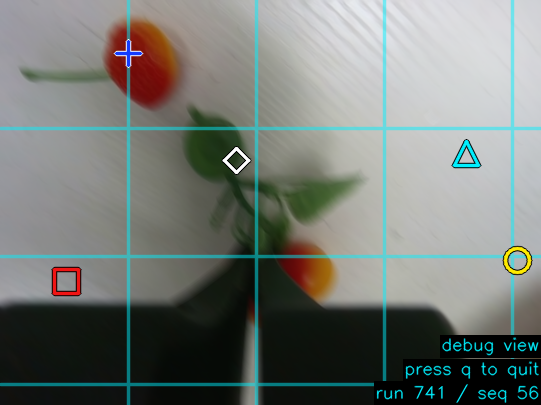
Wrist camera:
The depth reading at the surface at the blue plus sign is 0.098 m.
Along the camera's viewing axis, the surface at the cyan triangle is 0.130 m out.
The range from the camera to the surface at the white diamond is 0.125 m.
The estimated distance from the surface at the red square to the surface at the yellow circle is 0.213 m.
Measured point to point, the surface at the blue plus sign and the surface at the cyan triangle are 0.127 m apart.
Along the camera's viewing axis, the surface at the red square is 0.153 m out.
